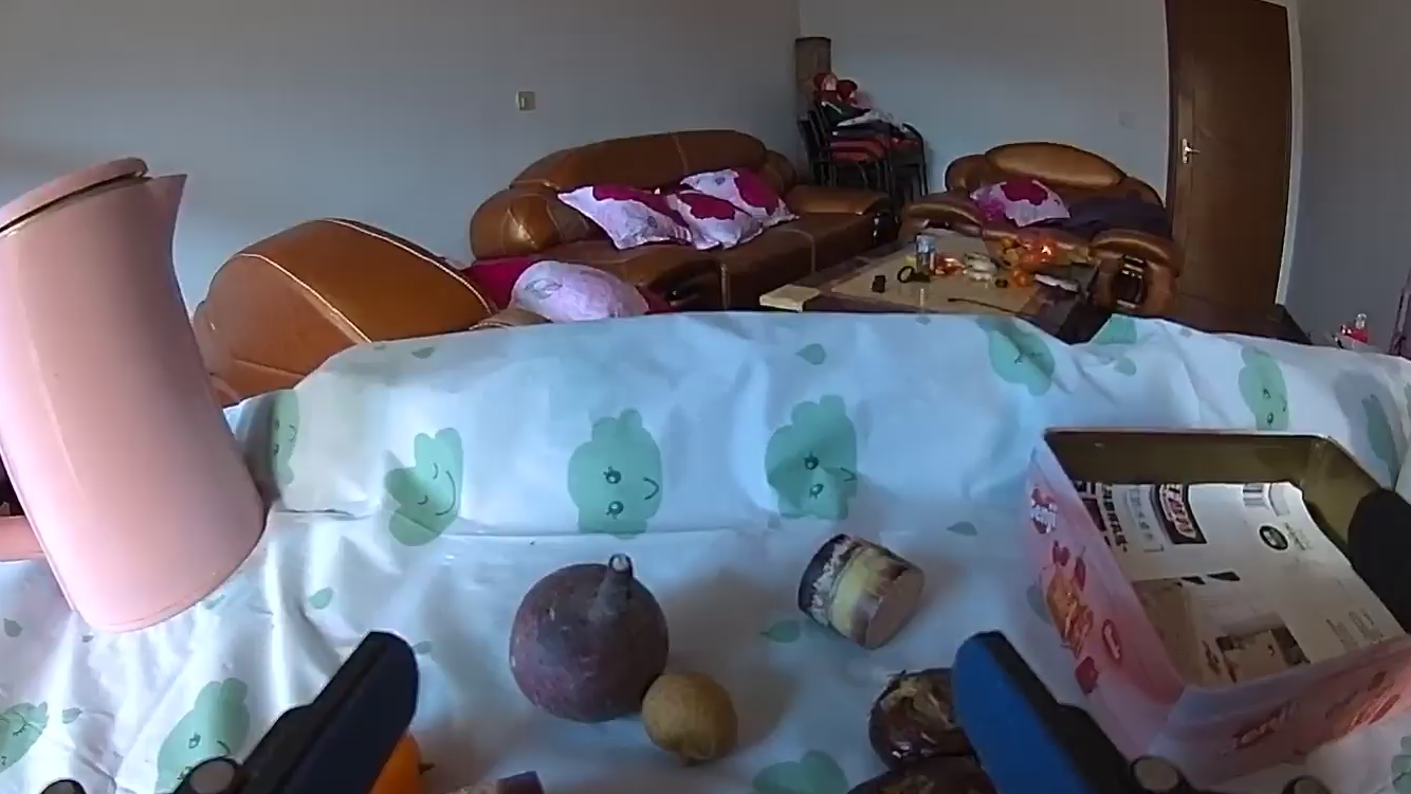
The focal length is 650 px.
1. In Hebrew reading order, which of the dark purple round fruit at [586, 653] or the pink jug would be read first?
the dark purple round fruit
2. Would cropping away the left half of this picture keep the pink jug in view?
no
